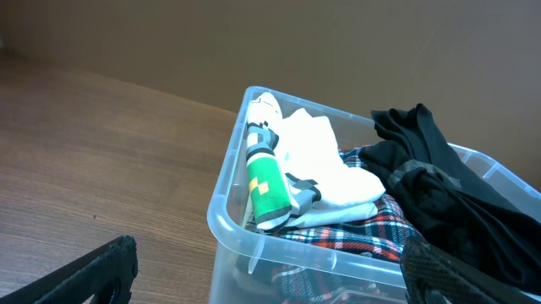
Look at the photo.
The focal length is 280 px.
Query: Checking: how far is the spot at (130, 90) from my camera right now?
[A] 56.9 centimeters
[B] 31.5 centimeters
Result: [A] 56.9 centimeters
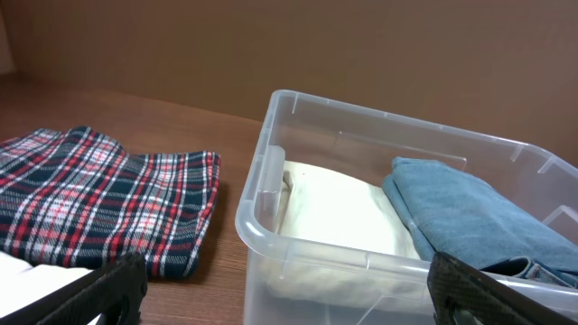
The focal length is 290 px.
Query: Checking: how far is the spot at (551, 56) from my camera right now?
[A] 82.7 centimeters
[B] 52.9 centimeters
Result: [B] 52.9 centimeters
